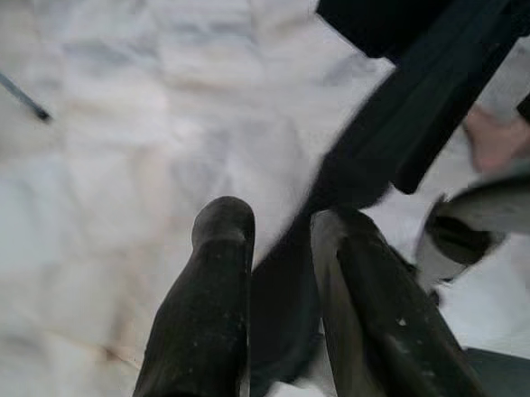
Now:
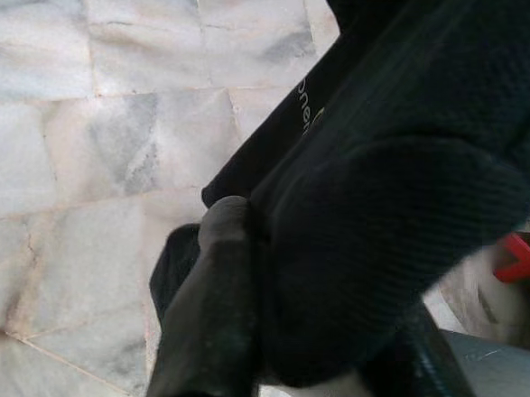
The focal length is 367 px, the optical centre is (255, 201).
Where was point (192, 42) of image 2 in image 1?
[256, 78]
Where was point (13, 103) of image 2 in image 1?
[108, 152]
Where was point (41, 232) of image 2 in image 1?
[137, 263]
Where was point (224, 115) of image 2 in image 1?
[290, 142]
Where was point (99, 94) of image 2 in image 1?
[178, 135]
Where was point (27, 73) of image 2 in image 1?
[118, 125]
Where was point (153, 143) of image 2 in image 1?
[227, 176]
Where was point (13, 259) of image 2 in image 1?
[116, 288]
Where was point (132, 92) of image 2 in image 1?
[205, 130]
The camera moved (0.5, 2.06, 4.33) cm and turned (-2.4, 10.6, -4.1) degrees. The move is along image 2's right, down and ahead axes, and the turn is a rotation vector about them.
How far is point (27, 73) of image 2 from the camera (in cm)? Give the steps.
In image 1: (118, 125)
Lens distortion: small
Corrected for the turn = (118, 125) rotated by (2.4, -10.6, 4.1) degrees = (39, 88)
Parallax in y = 88 - 73 = 15 px
Pixels from centre = 88 - 201 = -113 px
Depth = (focal length * move down - pixels from centre * move ahead) / parallax = (367 * 2.06 - (-113) * 4.33) / 15 = (756.02 - (-489.29)) / 15 = 1245.31 / 15 = 83.0 cm
